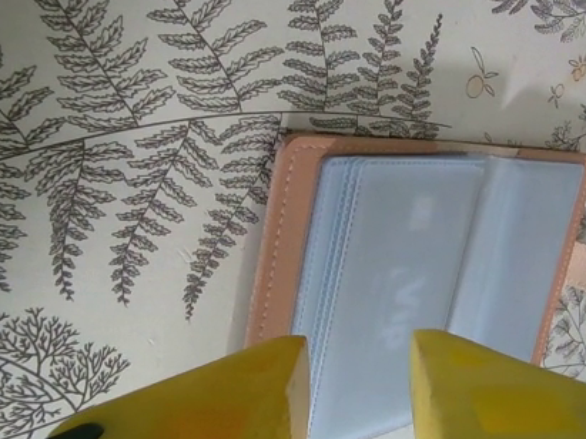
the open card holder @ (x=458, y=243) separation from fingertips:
97 mm
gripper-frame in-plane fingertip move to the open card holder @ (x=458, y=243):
34 mm to the right / 35 mm down
